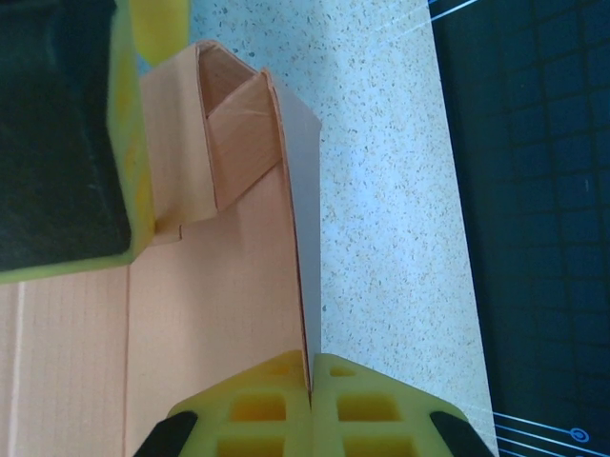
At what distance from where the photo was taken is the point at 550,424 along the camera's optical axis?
451mm

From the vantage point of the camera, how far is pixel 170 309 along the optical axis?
144 millimetres

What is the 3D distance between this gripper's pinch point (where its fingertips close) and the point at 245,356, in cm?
4.3

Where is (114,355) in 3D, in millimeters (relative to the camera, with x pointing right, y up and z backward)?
(-81, -52, -156)

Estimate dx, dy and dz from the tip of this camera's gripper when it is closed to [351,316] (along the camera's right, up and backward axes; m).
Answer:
(0.032, -0.029, -0.187)

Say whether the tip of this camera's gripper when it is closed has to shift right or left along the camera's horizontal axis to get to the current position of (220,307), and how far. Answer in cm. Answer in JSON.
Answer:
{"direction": "left", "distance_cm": 3.2}

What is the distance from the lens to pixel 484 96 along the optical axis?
1.341 feet

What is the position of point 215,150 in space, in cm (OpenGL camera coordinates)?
(-2.7, 2.4, -11.1)

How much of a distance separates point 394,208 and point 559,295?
0.777ft

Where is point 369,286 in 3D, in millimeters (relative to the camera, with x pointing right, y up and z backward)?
(50, -43, -297)

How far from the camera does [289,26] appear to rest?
0.816 ft

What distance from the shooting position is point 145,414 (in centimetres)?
15.1

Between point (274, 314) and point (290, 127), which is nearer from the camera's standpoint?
point (290, 127)

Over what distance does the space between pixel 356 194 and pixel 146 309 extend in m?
0.187

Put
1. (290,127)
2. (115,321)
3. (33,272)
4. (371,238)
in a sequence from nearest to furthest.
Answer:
1. (33,272)
2. (290,127)
3. (115,321)
4. (371,238)

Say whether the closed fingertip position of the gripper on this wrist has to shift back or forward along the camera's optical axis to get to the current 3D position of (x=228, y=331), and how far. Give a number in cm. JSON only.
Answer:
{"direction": "forward", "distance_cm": 3.9}

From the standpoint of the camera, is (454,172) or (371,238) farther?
(454,172)

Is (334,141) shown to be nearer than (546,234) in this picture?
Yes

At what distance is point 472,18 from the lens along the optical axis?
15.65 inches

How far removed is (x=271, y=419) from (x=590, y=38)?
1.429ft

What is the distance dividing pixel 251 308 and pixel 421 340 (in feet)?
0.882

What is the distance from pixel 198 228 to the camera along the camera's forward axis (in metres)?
0.139

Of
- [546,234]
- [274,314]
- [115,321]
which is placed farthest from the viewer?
[546,234]

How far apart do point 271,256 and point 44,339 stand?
0.330 ft

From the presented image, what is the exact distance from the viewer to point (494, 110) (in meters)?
0.406

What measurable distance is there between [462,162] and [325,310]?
28.3 centimetres

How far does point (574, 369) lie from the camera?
41.8cm
